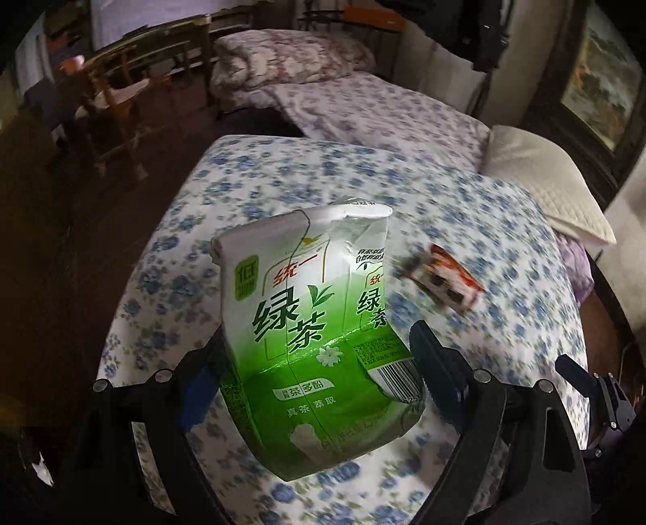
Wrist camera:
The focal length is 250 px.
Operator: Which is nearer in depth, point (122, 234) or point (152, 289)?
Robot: Point (152, 289).
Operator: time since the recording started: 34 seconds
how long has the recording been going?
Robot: 34 seconds
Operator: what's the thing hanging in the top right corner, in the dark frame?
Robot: a framed landscape picture
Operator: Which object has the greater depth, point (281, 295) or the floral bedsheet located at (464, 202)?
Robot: The floral bedsheet located at (464, 202).
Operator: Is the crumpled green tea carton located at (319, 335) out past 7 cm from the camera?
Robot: Yes.
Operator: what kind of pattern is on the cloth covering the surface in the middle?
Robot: it has blue flowers printed all over a white background.
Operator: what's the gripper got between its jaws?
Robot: a crumpled green and white tea package
